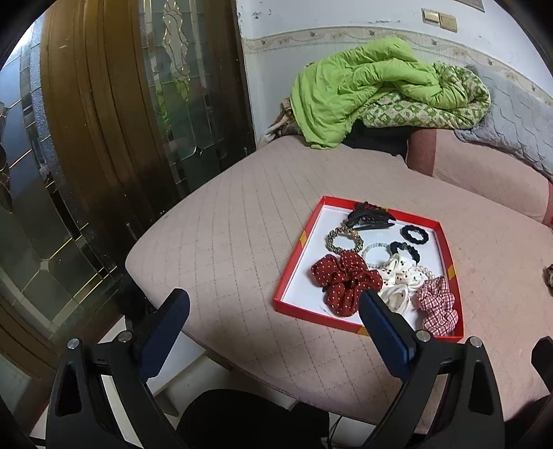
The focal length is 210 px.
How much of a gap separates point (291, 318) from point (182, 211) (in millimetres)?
385

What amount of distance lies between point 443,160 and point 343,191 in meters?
0.446

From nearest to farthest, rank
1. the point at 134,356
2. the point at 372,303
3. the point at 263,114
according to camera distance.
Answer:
1. the point at 134,356
2. the point at 372,303
3. the point at 263,114

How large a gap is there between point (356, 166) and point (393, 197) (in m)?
0.179

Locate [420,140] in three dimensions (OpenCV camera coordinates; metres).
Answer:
(0.520, -0.322, 0.573)

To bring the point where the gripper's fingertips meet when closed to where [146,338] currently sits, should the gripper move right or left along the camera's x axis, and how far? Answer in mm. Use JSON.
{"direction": "left", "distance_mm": 50}

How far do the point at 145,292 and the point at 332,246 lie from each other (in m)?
0.368

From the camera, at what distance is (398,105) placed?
1.890ft

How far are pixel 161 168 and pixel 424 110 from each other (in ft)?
3.416

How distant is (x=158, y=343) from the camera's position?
70 millimetres

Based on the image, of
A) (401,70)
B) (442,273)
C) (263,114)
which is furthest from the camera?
(263,114)

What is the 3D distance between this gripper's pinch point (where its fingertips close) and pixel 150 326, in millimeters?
79

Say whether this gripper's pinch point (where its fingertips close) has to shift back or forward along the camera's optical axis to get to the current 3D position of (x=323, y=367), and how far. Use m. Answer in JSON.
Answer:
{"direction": "forward", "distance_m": 0.081}

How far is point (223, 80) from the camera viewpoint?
2.854 feet

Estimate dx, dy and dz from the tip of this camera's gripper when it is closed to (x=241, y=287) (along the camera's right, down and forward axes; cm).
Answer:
(-4.9, 5.0, 17.6)

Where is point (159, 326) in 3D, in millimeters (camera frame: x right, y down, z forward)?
(-49, 40, 74)

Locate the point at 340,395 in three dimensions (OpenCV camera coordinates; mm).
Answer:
(77, 192, 182)

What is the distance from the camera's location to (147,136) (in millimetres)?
663

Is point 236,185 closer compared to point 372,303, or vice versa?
point 372,303

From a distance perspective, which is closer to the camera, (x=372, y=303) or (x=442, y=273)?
(x=372, y=303)

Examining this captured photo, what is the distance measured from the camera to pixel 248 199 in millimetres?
501

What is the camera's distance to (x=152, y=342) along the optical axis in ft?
0.216

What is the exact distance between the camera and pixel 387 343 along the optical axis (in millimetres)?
73

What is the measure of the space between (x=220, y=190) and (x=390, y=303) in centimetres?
48.4

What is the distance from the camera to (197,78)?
745mm

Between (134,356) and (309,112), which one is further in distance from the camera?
(309,112)

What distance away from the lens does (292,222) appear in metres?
0.416
